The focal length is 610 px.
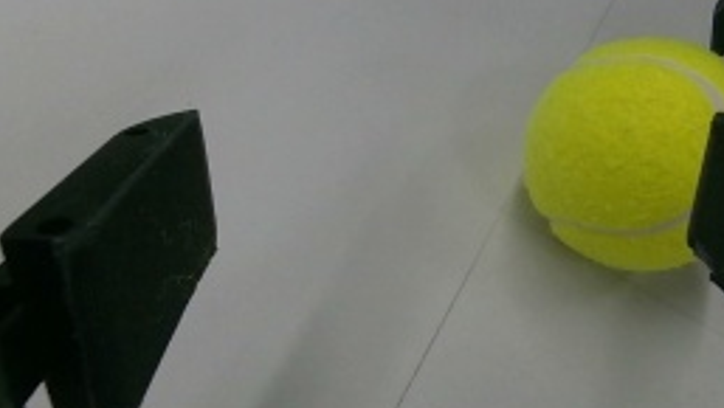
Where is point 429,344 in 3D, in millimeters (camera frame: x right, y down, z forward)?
(19, 39, 167)

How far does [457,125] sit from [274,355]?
0.336ft

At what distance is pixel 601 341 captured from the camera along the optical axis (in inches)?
6.87

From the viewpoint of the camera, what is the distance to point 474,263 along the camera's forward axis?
18.3cm

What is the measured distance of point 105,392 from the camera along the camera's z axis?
0.076 metres

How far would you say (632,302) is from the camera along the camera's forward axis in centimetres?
18.4

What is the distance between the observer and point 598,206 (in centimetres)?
15.3

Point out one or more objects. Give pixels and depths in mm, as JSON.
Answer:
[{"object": "ball", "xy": [626, 150], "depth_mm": 145}]

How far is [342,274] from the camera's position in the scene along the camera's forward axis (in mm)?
175

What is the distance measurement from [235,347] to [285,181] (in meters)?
0.054

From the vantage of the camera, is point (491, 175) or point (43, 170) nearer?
point (43, 170)

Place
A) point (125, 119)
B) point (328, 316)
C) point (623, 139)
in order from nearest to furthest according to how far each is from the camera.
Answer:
1. point (623, 139)
2. point (328, 316)
3. point (125, 119)

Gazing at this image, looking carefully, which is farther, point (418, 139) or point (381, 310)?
point (418, 139)

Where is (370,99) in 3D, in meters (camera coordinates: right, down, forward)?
(0.003, -0.036, 0.213)

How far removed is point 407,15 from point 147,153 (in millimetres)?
176

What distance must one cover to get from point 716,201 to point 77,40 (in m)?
0.197

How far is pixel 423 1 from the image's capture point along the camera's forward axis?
0.814 ft

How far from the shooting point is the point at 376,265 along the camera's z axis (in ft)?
0.585
